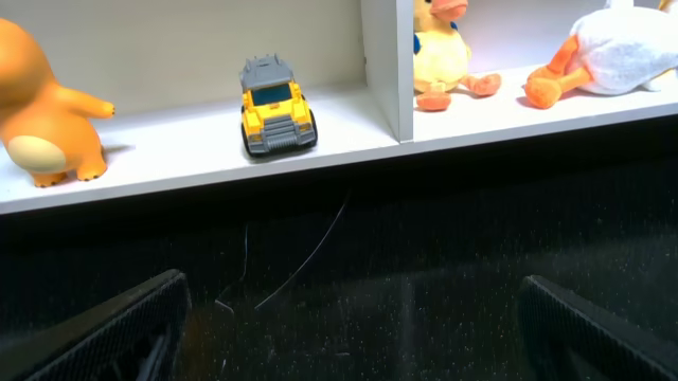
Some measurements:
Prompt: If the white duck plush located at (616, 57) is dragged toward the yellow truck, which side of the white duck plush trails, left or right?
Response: Right

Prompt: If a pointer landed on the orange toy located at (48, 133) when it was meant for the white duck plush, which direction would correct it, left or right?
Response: Right

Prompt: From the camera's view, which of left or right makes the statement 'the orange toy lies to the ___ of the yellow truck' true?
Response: Left

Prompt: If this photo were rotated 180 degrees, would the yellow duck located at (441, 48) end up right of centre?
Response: No

